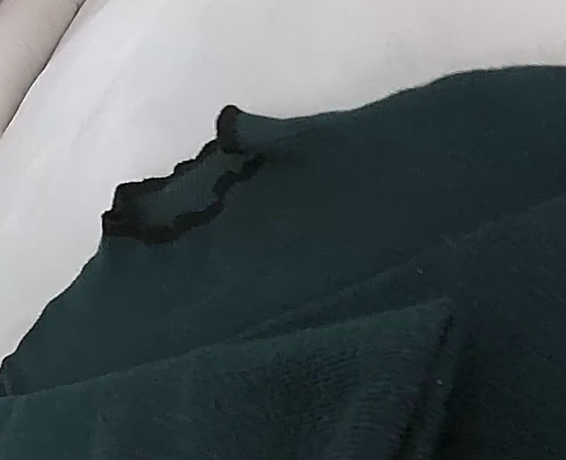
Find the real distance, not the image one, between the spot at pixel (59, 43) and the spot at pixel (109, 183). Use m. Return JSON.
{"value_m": 0.904}
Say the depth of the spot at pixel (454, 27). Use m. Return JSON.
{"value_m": 0.184}
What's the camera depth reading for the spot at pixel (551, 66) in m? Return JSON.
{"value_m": 0.135}
